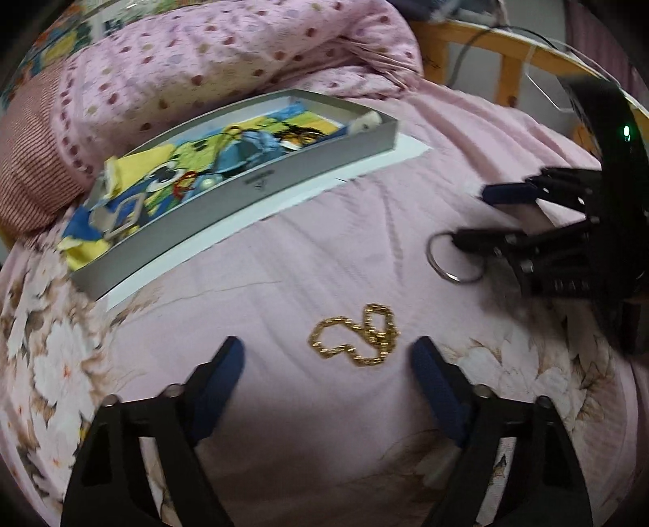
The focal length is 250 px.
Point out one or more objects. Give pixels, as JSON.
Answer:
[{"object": "gold chain", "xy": [354, 334]}]

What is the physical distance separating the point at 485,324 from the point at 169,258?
215 millimetres

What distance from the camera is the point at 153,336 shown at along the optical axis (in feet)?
0.390

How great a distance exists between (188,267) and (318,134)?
0.681 feet

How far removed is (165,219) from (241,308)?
9.1 centimetres

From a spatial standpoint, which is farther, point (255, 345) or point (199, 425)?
point (255, 345)

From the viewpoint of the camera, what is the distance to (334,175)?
0.212 metres

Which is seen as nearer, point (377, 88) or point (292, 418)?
point (292, 418)

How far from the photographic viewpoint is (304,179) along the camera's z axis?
0.206m

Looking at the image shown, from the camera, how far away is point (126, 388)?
0.315 ft

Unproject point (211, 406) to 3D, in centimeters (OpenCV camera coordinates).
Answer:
(-4.0, 4.7, 7.2)

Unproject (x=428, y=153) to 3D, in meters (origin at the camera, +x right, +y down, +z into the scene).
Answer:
(0.112, -0.131, 0.235)

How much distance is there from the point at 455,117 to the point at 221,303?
0.395 metres

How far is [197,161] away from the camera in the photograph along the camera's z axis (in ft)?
0.849

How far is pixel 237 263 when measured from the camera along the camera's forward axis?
0.153 meters

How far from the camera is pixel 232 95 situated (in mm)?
310

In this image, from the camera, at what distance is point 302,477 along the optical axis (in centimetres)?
7.8

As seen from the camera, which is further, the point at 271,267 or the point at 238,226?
the point at 238,226
